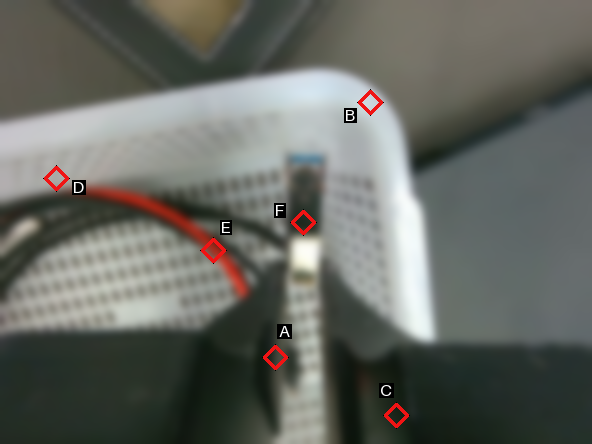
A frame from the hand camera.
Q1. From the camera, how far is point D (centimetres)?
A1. 20.0

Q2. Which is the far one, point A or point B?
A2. point B

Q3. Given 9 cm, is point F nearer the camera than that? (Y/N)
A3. N

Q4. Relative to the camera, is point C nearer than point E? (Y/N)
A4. Y

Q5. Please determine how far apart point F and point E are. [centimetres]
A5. 11.2

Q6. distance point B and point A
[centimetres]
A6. 11.0

